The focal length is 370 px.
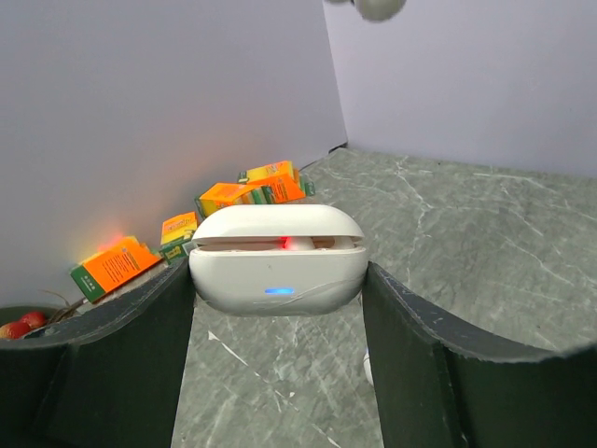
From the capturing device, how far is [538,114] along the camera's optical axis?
0.651 metres

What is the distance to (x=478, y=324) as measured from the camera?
42.3 cm

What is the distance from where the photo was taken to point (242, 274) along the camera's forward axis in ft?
0.427

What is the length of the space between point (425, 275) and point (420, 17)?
0.529m

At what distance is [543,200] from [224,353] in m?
0.551

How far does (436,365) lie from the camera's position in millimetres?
69

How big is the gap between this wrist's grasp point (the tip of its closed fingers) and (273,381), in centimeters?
32.5

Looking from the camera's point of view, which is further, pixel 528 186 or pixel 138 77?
pixel 138 77

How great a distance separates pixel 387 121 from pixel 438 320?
0.888 metres

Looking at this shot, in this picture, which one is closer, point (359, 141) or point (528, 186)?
point (528, 186)

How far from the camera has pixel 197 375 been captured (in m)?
0.465

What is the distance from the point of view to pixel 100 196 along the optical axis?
2.278ft

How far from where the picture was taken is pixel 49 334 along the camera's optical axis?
0.075 m

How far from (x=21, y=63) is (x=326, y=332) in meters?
0.617

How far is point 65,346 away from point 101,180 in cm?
71.4

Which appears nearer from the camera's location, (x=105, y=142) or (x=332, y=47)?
(x=105, y=142)

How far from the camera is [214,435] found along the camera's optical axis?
15.36 inches

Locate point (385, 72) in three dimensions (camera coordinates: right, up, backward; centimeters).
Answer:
(20.4, 35.5, -83.8)

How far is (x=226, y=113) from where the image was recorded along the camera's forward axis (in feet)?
2.635

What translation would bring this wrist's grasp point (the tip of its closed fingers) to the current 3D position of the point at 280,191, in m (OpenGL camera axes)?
(-0.031, 0.093, -0.646)

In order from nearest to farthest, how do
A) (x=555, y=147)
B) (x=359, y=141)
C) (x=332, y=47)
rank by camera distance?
1. (x=555, y=147)
2. (x=332, y=47)
3. (x=359, y=141)

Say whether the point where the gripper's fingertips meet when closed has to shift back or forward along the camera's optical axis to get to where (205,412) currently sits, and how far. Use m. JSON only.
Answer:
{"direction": "forward", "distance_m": 0.268}

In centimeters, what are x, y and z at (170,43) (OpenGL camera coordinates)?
(-24.2, 34.9, -69.0)

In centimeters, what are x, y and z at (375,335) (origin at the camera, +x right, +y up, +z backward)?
(2.6, -3.6, -12.0)

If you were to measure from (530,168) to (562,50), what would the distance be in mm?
214

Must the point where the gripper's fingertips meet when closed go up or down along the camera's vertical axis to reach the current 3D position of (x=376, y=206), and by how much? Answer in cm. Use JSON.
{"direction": "up", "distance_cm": 5.5}

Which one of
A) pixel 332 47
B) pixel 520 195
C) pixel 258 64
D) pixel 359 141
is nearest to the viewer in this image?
pixel 520 195
